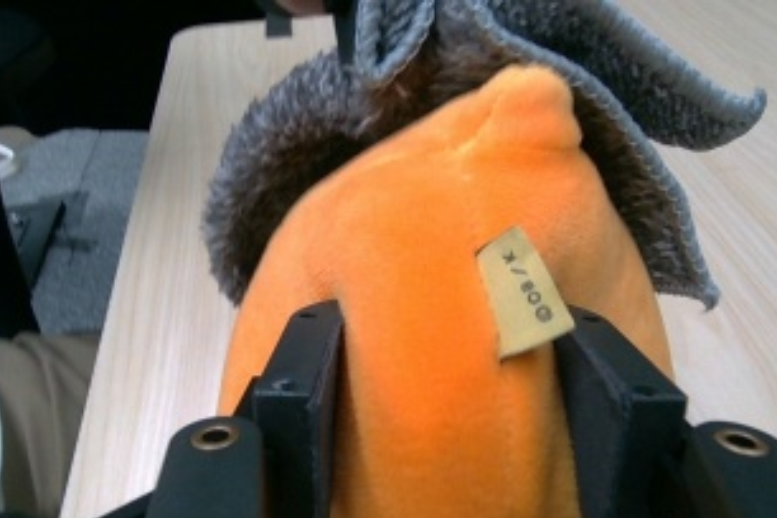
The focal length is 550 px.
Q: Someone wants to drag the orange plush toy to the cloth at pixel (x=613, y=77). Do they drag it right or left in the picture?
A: right
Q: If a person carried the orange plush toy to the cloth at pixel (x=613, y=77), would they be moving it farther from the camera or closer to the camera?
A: farther
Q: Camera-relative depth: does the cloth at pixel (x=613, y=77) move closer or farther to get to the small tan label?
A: closer
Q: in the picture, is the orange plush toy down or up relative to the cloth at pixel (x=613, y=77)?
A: down
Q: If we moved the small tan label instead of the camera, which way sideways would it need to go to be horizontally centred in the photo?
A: left
